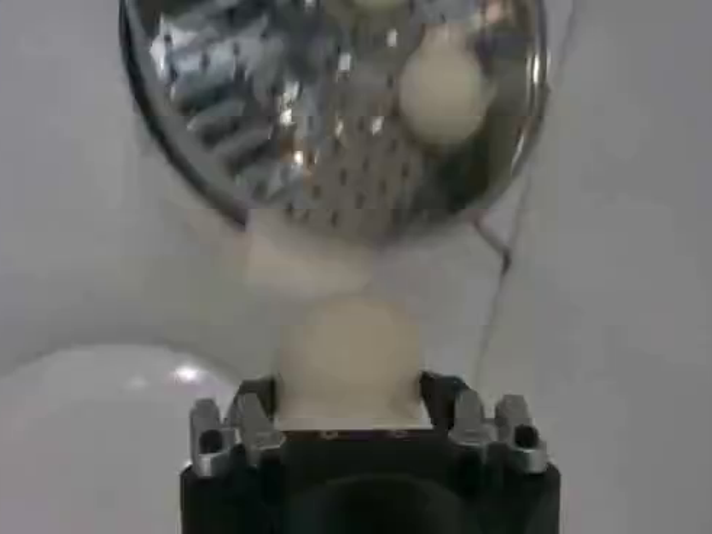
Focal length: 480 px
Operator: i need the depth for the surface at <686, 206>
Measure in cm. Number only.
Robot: 74
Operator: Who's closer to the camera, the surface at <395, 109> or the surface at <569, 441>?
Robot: surface at <395, 109>
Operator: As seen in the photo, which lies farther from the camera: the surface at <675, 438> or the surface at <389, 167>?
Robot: surface at <675, 438>
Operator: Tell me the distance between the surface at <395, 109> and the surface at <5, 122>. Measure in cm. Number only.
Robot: 33
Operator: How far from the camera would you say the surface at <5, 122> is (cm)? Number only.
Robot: 40
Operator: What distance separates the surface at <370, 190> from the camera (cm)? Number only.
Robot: 37
